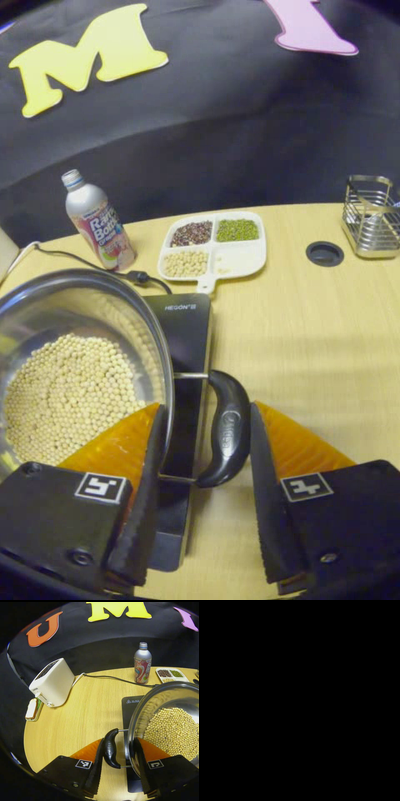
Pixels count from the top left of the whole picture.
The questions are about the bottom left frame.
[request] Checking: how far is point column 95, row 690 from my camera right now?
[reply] 30.6 centimetres
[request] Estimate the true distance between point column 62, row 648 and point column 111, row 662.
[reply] 31.1 centimetres
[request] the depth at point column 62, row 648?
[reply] 38.4 centimetres
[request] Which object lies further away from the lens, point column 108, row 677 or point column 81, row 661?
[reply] point column 81, row 661
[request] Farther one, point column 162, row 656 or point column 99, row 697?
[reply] point column 162, row 656
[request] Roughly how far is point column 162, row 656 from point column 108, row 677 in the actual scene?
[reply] 36.1 centimetres
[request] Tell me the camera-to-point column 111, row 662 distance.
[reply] 43.7 centimetres
